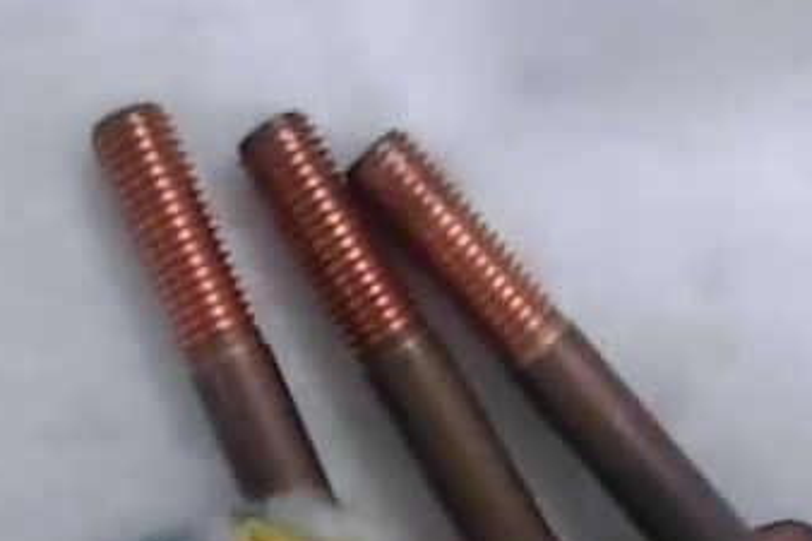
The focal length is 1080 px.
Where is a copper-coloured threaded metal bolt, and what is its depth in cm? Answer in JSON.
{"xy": [193, 308], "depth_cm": 12.1}
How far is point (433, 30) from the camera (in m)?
0.13
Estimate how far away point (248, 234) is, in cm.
12.9
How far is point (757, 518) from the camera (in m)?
0.14
